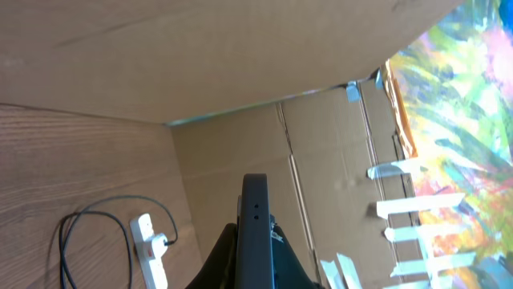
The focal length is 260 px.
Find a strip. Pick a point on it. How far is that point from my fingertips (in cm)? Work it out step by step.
Where the fingertips would meet: pixel (254, 237), depth ≈ 9.5 cm
Strip: pixel (425, 203), depth ≈ 95.8 cm
Ahead = object depth − fingertip depth = 95.8 − 9.5 = 86.3 cm
Right of the fingertips ≈ 62.4 cm
Down from the fingertips ≈ 18.3 cm
Straight-line distance = √(ahead² + right² + down²) = √(86.3² + 62.4² + 18.3²) = 108.1 cm
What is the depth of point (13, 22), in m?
0.225
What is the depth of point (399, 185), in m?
0.961
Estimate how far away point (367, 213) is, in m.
0.973
